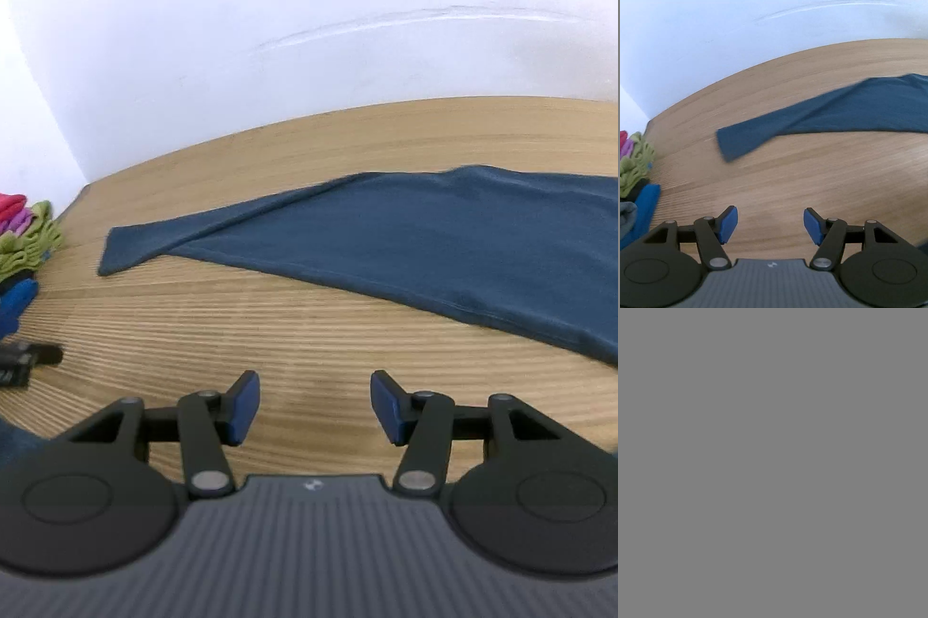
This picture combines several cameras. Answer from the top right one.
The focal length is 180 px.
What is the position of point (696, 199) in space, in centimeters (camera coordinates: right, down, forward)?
(-15.9, 9.0, 33.1)

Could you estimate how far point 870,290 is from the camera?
0.04 meters

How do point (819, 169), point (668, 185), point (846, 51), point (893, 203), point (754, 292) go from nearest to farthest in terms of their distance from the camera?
1. point (754, 292)
2. point (893, 203)
3. point (819, 169)
4. point (668, 185)
5. point (846, 51)

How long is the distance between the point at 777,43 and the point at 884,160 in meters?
0.53

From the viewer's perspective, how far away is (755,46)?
1.836 ft

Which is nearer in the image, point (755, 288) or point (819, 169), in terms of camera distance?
point (755, 288)

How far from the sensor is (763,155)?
339mm

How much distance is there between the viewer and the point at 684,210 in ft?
1.06

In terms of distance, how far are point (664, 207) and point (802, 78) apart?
0.49 meters

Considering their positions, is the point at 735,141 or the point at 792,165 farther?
the point at 735,141

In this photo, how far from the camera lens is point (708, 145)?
422 millimetres

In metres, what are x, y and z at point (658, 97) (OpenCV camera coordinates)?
(-0.537, -0.273, 0.672)

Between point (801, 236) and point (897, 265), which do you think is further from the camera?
point (801, 236)

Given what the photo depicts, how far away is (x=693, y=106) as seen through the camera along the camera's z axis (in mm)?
612

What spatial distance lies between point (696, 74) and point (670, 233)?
717 millimetres

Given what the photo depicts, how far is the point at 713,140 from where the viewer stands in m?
0.43

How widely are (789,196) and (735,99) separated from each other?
0.37 metres

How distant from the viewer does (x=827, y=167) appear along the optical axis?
27.8 centimetres

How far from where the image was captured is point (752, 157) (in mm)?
347

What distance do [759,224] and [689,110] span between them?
1.737ft

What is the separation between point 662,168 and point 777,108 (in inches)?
14.46

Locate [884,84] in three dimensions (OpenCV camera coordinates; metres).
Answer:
(0.266, -0.174, 0.348)

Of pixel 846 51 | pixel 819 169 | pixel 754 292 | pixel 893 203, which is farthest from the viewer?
pixel 846 51
